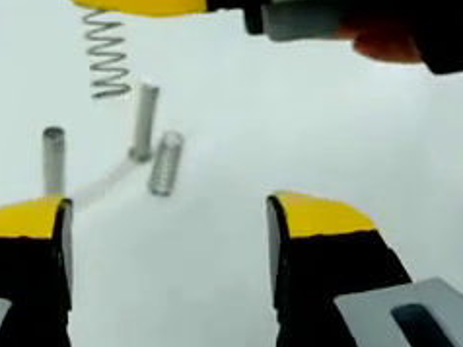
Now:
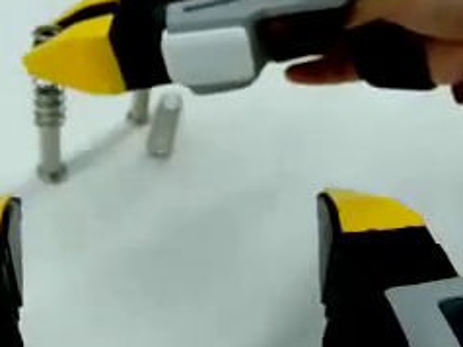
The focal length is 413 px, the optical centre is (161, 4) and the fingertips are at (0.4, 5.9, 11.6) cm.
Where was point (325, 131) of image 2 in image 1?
[324, 166]
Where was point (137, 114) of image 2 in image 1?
[139, 151]
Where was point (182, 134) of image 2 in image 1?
[184, 172]
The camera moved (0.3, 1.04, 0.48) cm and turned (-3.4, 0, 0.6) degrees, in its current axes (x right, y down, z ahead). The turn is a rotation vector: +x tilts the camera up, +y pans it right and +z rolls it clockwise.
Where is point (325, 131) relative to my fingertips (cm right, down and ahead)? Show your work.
In image 1: (324, 166)
Lens distortion: too large to triangulate
Depth by eye ≈ 27.6 cm
Right of the camera ≈ 12.0 cm
Down from the camera ≈ 9.3 cm
Offset = (right, down, depth) - fingertips = (12.0, 9.3, 27.6) - (0.4, 5.9, 11.6) = (11.6, 3.4, 16.0) cm
If I closed now, would that point be between the fingertips? no
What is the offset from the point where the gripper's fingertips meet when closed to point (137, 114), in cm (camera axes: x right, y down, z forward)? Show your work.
In image 1: (139, 151)
Lens distortion: too large to triangulate
Depth by eye ≈ 26.3 cm
Right of the camera = (x - centre x) * depth / focal length = (137 - 161) * 26.3 / 413 = -1.5 cm
Down from the camera = (y - centre y) * depth / focal length = (114 - 4) * 26.3 / 413 = 7.0 cm
Offset = (right, down, depth) - fingertips = (-1.5, 7.0, 26.3) - (0.4, 5.9, 11.6) = (-1.9, 1.1, 14.7) cm
If I closed now, would that point be between the fingertips? no
